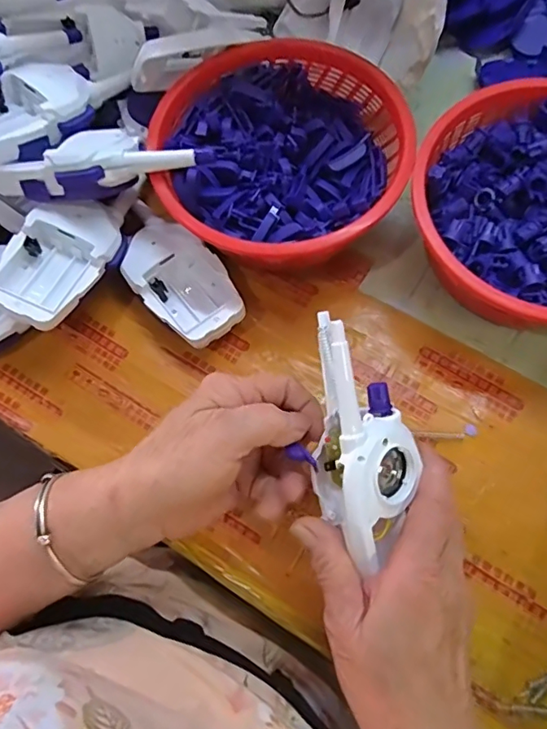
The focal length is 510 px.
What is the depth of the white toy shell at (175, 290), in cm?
38.8
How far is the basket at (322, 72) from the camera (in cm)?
38.6
